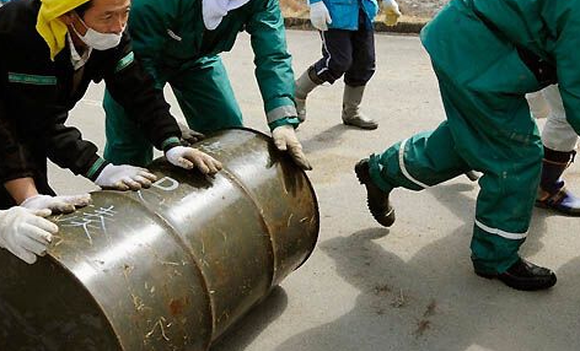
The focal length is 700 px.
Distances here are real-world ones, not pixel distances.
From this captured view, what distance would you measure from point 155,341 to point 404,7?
9802mm

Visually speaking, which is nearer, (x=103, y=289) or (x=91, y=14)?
(x=103, y=289)

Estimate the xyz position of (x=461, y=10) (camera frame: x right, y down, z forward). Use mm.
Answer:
(846, -815, 3357)

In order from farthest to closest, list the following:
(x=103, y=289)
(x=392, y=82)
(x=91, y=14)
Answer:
(x=392, y=82) > (x=91, y=14) > (x=103, y=289)

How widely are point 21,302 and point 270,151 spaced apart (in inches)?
47.4

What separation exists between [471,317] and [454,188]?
1.49m

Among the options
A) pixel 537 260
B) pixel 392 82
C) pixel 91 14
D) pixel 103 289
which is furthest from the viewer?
pixel 392 82

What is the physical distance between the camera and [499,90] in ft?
10.5

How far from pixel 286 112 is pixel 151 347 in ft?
4.69

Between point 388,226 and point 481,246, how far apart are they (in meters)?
0.74

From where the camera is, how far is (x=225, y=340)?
326cm

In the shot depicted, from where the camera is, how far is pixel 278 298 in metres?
3.55

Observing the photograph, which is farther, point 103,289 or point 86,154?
point 86,154

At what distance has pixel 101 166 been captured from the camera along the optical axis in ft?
10.2

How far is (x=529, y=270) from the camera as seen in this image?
11.6ft

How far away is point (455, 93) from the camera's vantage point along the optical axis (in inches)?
133

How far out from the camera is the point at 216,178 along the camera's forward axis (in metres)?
2.94

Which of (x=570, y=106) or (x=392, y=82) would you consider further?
(x=392, y=82)

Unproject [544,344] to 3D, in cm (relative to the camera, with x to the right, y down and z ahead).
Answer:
(114, 75, 315)

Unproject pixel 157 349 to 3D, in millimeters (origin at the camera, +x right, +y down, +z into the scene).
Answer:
(-455, 596, 2508)

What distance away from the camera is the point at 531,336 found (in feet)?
10.5

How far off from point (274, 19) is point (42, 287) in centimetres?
188

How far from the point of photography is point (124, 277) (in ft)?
8.02
